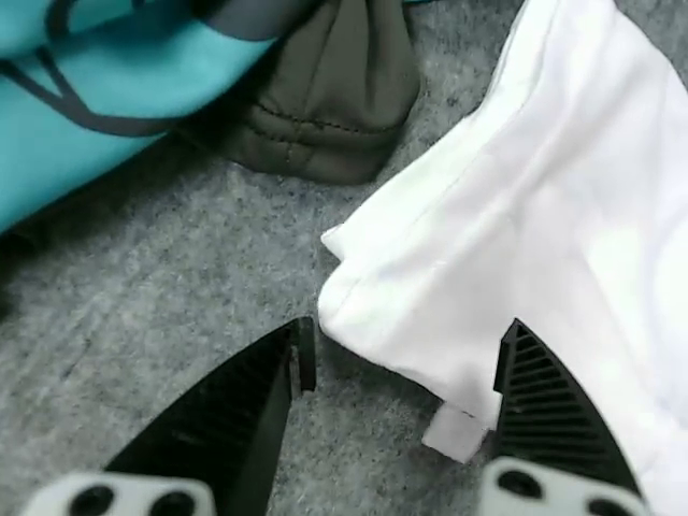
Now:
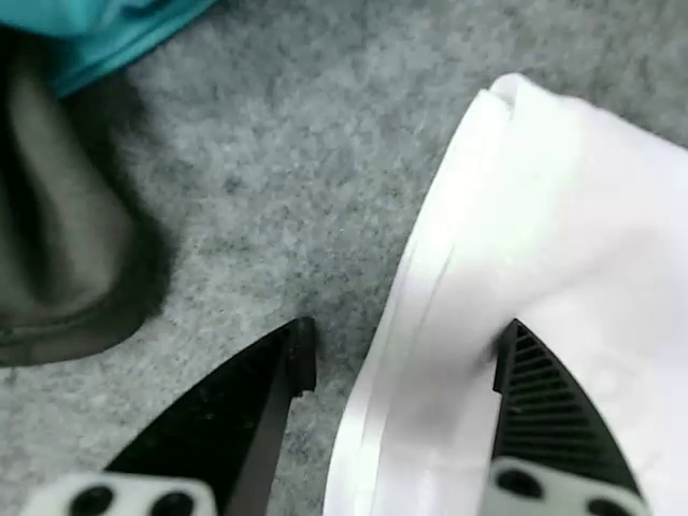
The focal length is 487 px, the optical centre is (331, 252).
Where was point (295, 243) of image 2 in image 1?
hidden
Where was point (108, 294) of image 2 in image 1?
[392, 125]
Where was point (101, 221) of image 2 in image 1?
[407, 74]
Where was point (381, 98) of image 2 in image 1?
hidden
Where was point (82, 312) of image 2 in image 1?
[377, 128]
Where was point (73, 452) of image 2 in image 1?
[265, 279]
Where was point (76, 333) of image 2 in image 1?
[350, 153]
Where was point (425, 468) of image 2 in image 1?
hidden
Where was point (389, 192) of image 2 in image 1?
hidden
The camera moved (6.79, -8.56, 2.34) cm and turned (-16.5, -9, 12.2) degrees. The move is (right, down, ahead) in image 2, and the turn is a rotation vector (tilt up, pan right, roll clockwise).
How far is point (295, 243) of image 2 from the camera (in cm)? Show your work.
Same point in image 1: hidden, so can't triangulate
Depth by eye ≈ 11.5 cm
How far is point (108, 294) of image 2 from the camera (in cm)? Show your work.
Same point in image 1: (392, 125)
Lens distortion: small
Without the rotation = (392, 125) rotated by (16.5, 9, -12.2) degrees = (436, -70)
Shift in y = -70 - 294 = -364 px
Pixels from centre = -70 - 252 = -322 px
Depth = (focal length * move down - pixels from centre * move ahead) / shift = (487 * (-8.56) - (-322) * 2.34) / (-364) = (-4168.72 - (-753.48)) / (-364) = -3415.24 / (-364) = 9.4 cm
